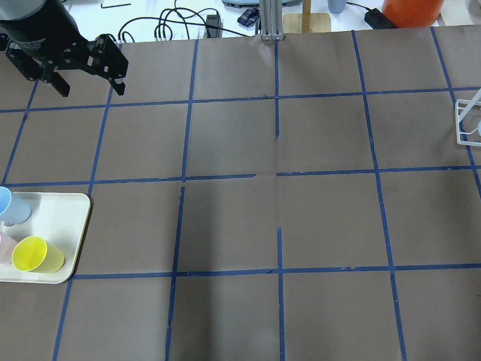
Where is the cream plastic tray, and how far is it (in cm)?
(59, 218), 86.5 cm
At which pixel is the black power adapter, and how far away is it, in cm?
(213, 28), 117.6 cm
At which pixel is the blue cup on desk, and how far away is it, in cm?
(335, 6), 118.0 cm
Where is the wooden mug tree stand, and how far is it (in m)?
(307, 21), 1.143 m
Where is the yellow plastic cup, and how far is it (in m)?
(32, 253), 0.789 m
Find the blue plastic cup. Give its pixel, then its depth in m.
(0, 204), 0.852 m
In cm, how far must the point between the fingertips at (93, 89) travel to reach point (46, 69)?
7.7
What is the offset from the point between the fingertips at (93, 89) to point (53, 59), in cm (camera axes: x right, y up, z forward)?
-1.2, 1.9, -8.6
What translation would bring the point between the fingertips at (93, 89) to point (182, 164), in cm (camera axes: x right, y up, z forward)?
5.3, -10.4, 34.9
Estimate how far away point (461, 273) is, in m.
0.77
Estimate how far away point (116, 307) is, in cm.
77.2
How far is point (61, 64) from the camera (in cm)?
49.1
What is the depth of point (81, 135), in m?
0.97
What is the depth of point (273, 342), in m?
0.72
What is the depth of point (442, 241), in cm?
79.6
